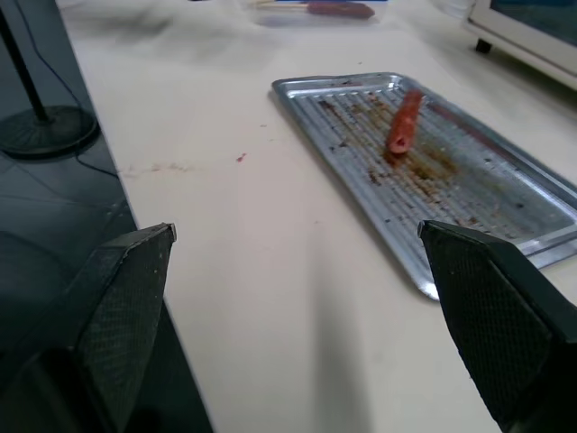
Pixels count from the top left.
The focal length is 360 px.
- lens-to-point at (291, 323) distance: 0.161 m
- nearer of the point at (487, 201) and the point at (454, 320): The point at (454, 320)
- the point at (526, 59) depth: 0.392 m
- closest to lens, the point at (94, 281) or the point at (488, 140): The point at (94, 281)
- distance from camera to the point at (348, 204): 0.228 m
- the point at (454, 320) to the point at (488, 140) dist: 0.249 m
